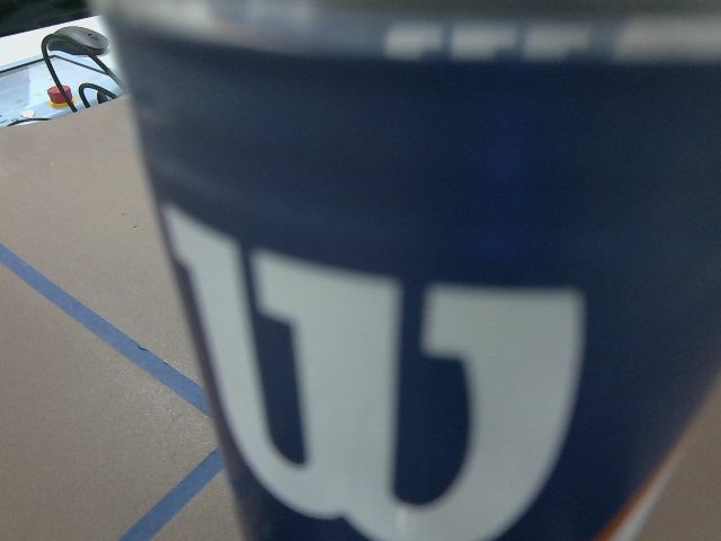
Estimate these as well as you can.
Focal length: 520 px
Which one is farther, camera-wise: point (x=205, y=500) or point (x=355, y=520)? Answer: point (x=205, y=500)
Point (x=208, y=409): how much farther than point (x=384, y=319)? A rough figure will do. Answer: roughly 123 mm
What is the distance between the camera and point (x=18, y=361)? A rough figure will do. Answer: roughly 280 mm
